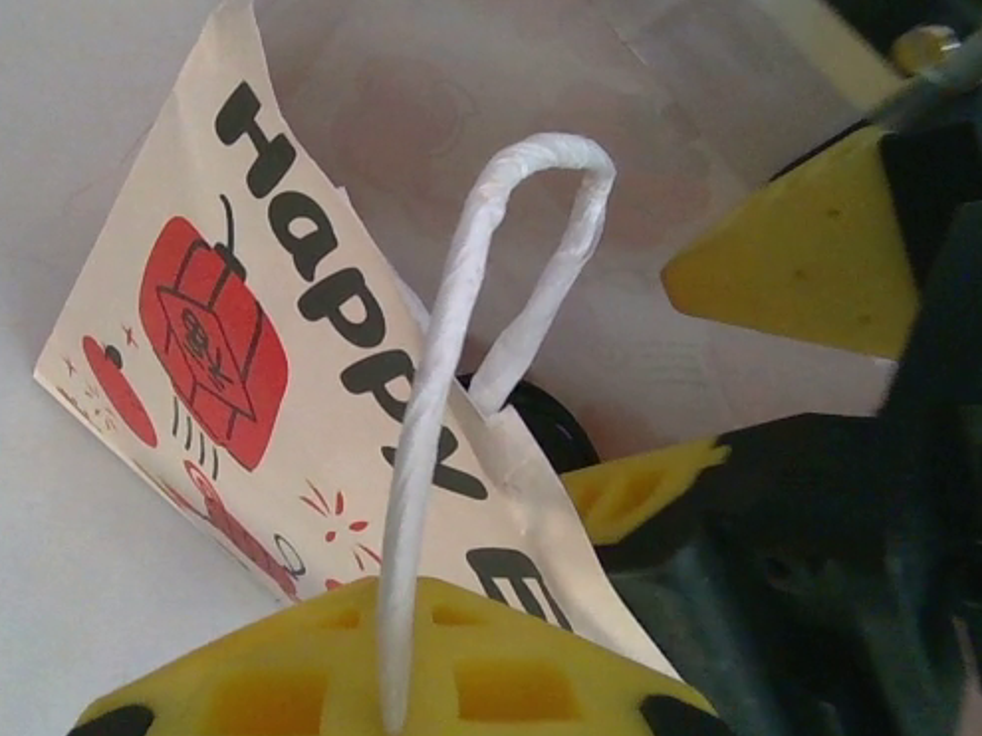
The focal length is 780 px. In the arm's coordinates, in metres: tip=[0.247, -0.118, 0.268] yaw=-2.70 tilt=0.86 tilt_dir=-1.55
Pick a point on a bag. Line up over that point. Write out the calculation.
Bag: pixel (235, 344)
Going straight down, the gripper lands at: (125, 592)
Offset right in the image ≈ -0.013 m (measured in the arm's xy plane; from this camera angle, the point appears right of the landing spot)
Offset up in the image ≈ 0.044 m
Image right, in the arm's axes = (cos(yaw), sin(yaw)) = (cos(-2.70), sin(-2.70)) = (-0.904, -0.427)
Image up, in the arm's axes = (-sin(yaw), cos(yaw)) = (0.427, -0.904)
Move = offset right × image right + offset up × image up = -0.013 × (-0.904, -0.427) + 0.044 × (0.427, -0.904) = (0.031, -0.034) m
Target = tip + move = (0.247, -0.118) + (0.031, -0.034) = (0.278, -0.152) m
Length of the move = √(0.031² + (-0.034)²) = 0.046 m
Lined up to begin with (within 0.02 m)? 0.046 ≥ 0.02, so no
